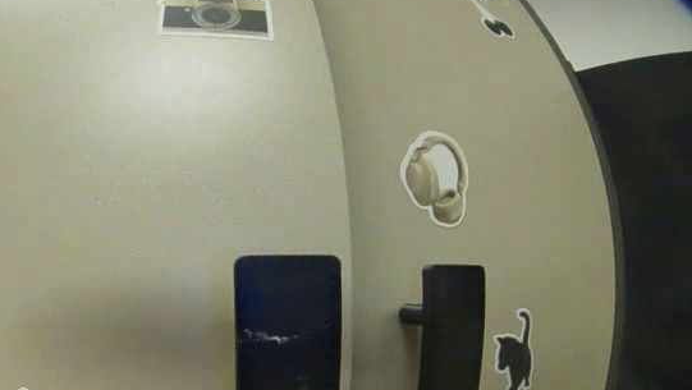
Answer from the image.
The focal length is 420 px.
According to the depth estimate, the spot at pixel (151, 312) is 11.5 cm from the camera.
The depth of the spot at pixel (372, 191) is 16.8 cm.
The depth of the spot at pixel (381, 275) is 15.9 cm.
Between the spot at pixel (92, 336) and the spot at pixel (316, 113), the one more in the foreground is the spot at pixel (92, 336).
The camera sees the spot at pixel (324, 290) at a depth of 10.9 cm.
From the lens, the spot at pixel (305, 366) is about 10.1 cm away.
